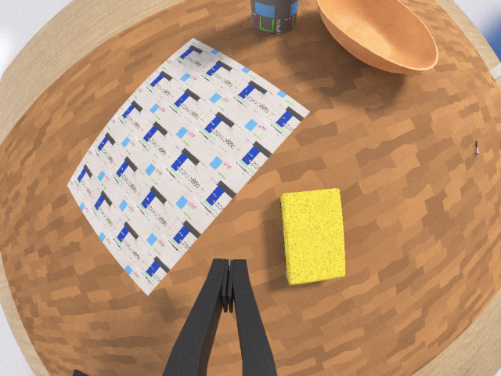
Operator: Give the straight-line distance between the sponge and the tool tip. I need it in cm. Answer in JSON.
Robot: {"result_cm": 9.6}
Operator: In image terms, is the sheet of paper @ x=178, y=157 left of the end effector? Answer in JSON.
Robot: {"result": true}
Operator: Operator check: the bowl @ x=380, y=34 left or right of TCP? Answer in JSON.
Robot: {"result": "right"}
